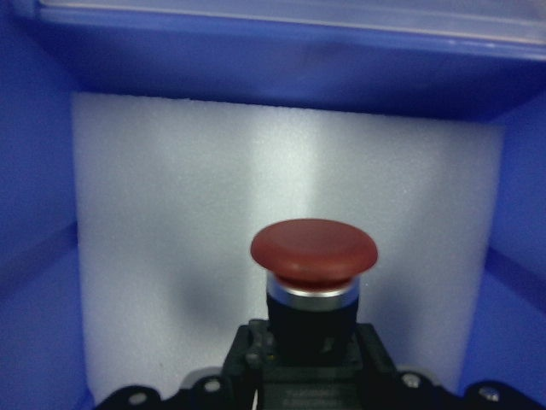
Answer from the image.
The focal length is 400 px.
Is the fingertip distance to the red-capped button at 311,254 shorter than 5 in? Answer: Yep
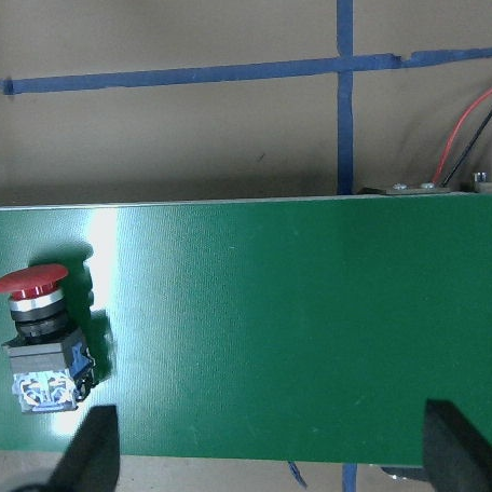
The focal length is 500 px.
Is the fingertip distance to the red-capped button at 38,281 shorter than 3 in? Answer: Nope
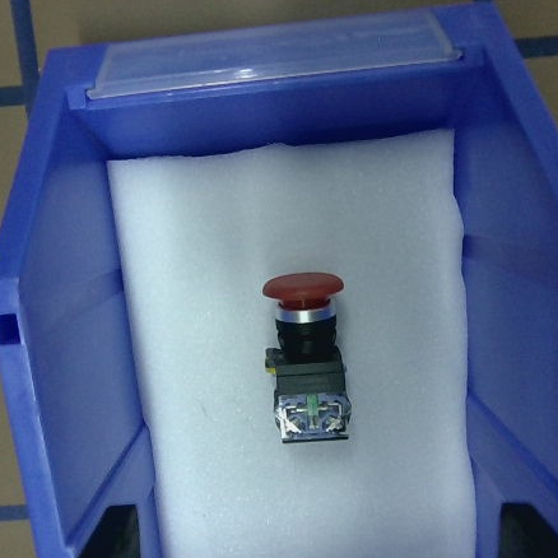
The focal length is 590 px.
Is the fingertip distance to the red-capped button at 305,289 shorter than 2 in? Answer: Nope
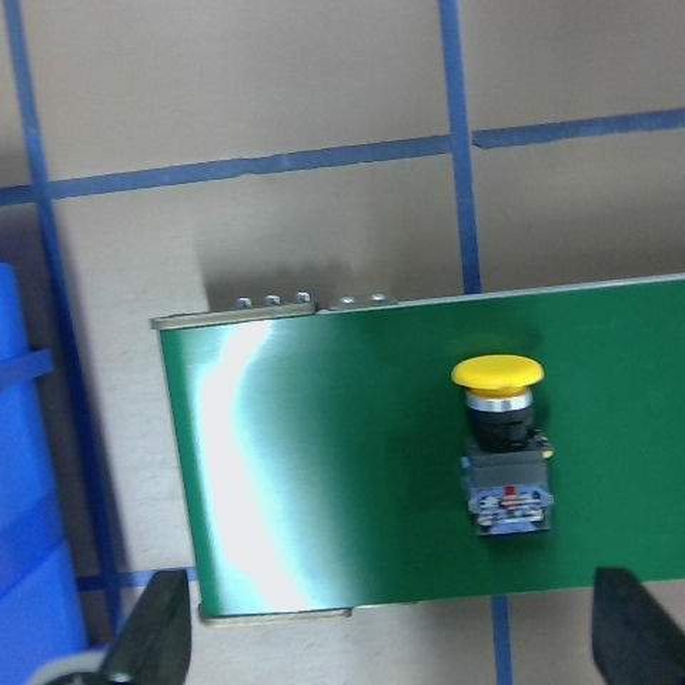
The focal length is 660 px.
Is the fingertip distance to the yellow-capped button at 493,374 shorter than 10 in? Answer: Yep
